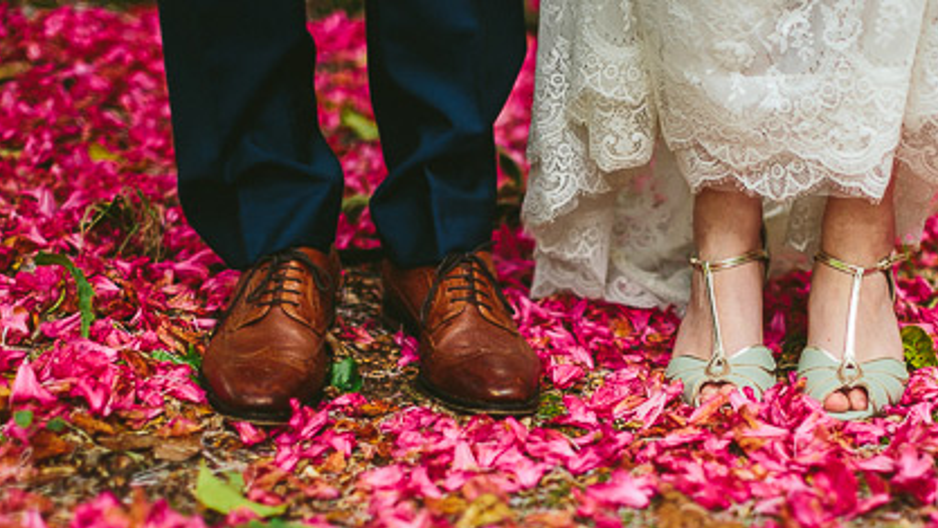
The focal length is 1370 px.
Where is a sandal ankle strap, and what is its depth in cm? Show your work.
Position in the image: (853, 299)
Edges: (846, 385), (862, 266)
Apparent size = sqrt((862 - 846)^2 + (385 - 266)^2) = 120 px
True size ≈ 10.3 cm
Distance from the camera = focal length * true size / apparent size = 1370 * 10.3 / 120 = 117.6 cm
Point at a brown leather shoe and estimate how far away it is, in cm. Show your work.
Position in the image: (275, 335)
Edges: (237, 416), (313, 248)
Apparent size = sqrt((313 - 237)^2 + (416 - 248)^2) = 184 px
True size ≈ 15.3 cm
Distance from the camera = focal length * true size / apparent size = 1370 * 15.3 / 184 = 113.9 cm
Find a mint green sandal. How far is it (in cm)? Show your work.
Position in the image: (851, 367)
Edges: (849, 421), (860, 266)
Apparent size = sqrt((860 - 849)^2 + (421 - 266)^2) = 155 px
True size ≈ 13.3 cm
Distance from the camera = focal length * true size / apparent size = 1370 * 13.3 / 155 = 117.6 cm
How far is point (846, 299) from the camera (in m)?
1.197
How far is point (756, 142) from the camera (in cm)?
111.4
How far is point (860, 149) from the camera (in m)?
1.106
